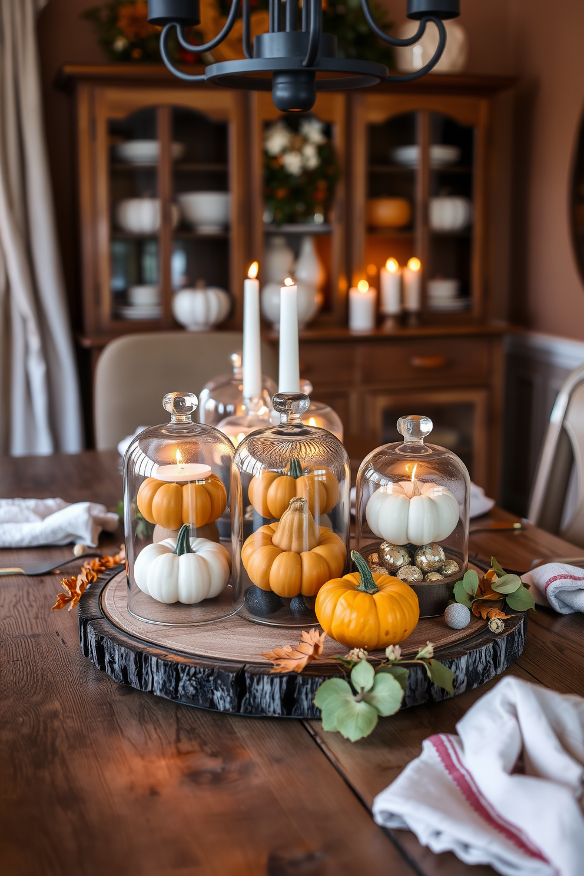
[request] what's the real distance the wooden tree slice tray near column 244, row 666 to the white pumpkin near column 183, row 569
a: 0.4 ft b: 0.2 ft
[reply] a
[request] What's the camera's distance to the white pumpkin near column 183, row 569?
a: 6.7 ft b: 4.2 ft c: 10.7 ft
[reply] b
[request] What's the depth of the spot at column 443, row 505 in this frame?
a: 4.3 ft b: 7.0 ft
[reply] a
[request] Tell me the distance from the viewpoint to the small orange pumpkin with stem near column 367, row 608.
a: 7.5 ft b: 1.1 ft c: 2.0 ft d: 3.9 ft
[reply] d
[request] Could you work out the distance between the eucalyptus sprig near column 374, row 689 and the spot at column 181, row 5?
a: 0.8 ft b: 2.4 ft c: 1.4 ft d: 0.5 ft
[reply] b
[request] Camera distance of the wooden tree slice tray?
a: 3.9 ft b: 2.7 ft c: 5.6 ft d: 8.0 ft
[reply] a
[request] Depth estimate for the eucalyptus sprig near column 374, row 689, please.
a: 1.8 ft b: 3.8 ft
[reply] b
